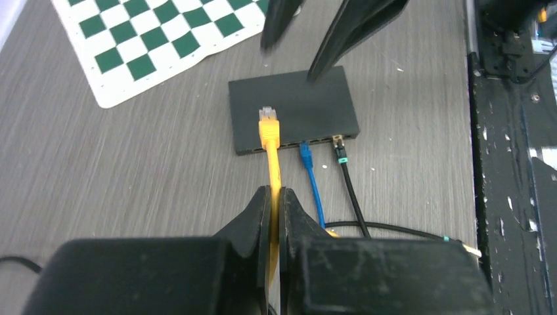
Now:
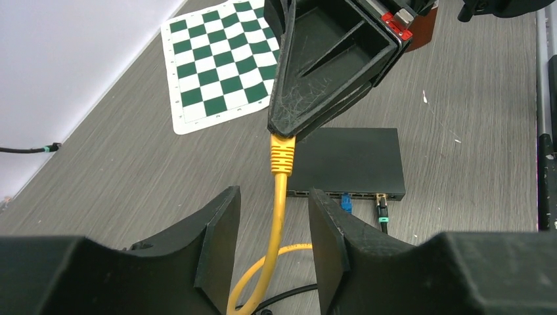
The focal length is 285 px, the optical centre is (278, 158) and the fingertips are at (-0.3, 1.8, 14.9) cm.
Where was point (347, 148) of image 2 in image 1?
[298, 94]
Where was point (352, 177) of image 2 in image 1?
[307, 124]
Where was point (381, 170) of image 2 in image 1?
[333, 112]
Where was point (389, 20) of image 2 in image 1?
out of view
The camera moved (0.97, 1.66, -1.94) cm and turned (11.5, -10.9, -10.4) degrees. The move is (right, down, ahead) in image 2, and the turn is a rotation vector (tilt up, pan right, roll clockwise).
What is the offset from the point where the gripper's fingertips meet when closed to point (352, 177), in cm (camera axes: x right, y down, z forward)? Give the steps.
Same point in image 1: (307, 124)
Lens distortion: small
Without the rotation = (307, 124) rotated by (-11.5, 10.9, 10.4) degrees = (364, 192)
Parallax in y = 192 - 177 = 15 px
Pixels from centre = 192 - 158 = 34 px
Depth = (focal length · move down - pixels from centre · move ahead) / parallax = (285 · 1.66 - 34 · (-1.94)) / 15 = (473.1 - (-65.96)) / 15 = 539.06 / 15 = 35.9 cm
Right of the camera = (x - centre x) · depth / focal length = (352 - 278) · 35.9 / 285 = 9.3 cm
Down from the camera = (y - centre y) · depth / focal length = (177 - 158) · 35.9 / 285 = 2.4 cm
From the fingertips = (right, down, depth) - fingertips = (9.3, 2.4, 35.9) - (-0.3, 1.8, 14.9) = (9.6, 0.6, 21.0) cm
Between the fingers? no
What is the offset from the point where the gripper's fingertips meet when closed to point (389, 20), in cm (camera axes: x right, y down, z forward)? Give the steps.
Same point in image 1: out of view, so can't triangulate
Estimated depth ≈ 15.6 cm
Right of the camera = (x - centre x) · depth / focal length = (389 - 278) · 15.6 / 285 = 6.1 cm
Down from the camera = (y - centre y) · depth / focal length = (20 - 158) · 15.6 / 285 = -7.6 cm
From the fingertips = (right, down, depth) - fingertips = (6.1, -7.6, 15.6) - (-0.3, 1.8, 14.9) = (6.4, -9.4, 0.7) cm
Between the fingers? no
